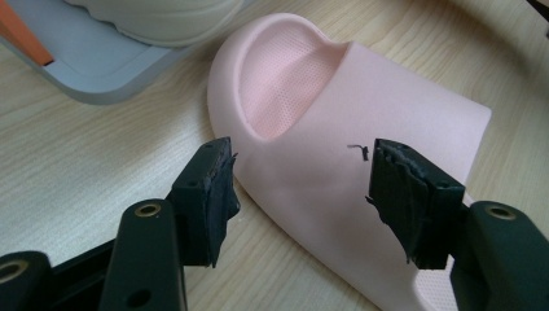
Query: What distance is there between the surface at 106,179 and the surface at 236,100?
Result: roughly 0.075 metres
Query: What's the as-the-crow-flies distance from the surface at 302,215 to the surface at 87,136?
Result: roughly 0.116 metres
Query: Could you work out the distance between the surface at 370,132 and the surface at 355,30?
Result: roughly 0.156 metres
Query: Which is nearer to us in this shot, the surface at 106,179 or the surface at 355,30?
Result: the surface at 106,179
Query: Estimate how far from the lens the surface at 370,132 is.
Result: roughly 0.125 metres
